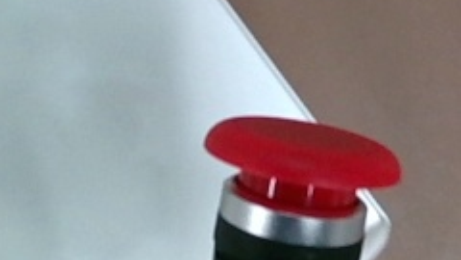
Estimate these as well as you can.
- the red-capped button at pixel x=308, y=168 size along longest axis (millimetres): 38
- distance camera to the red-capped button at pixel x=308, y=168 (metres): 0.14
